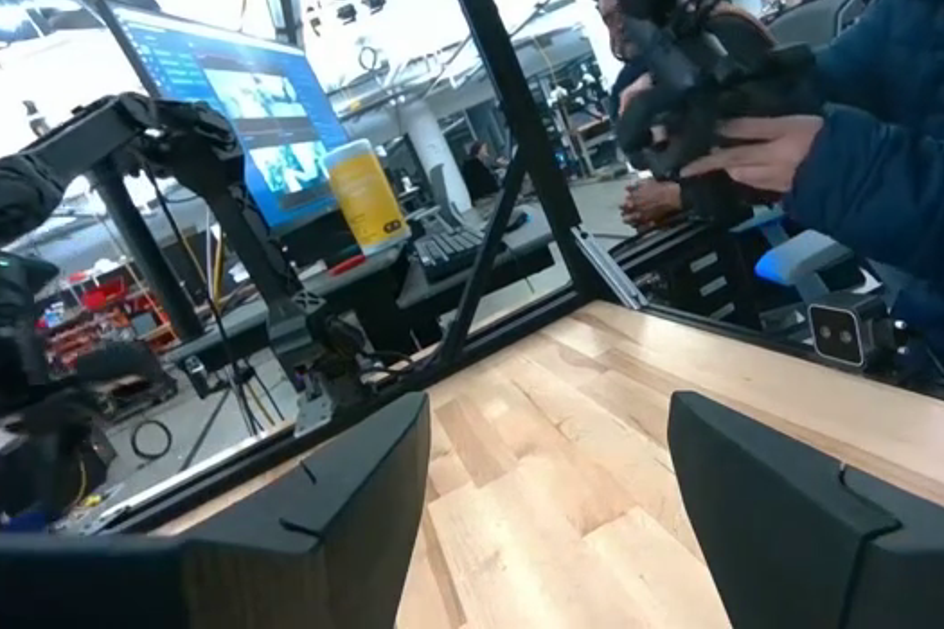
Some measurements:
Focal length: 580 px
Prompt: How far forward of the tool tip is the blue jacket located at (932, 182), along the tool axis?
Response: 29.8 cm forward.

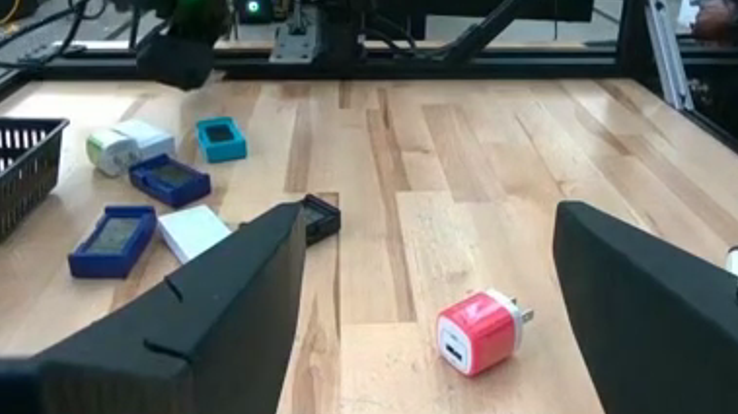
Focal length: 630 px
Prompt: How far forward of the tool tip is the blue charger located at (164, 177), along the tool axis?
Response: 34.1 cm forward.

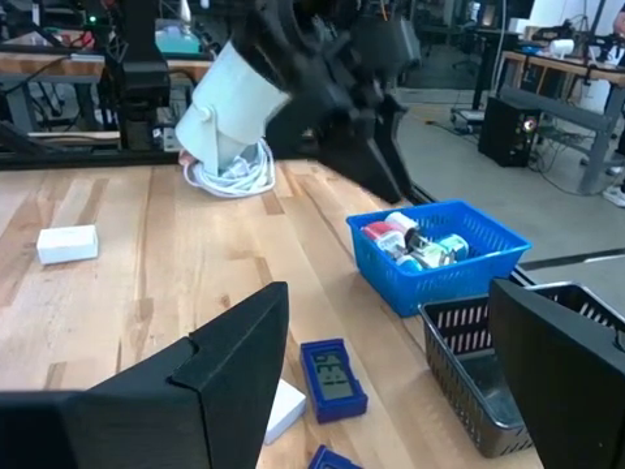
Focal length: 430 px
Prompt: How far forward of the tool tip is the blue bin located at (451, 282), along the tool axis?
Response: 24.4 cm forward.

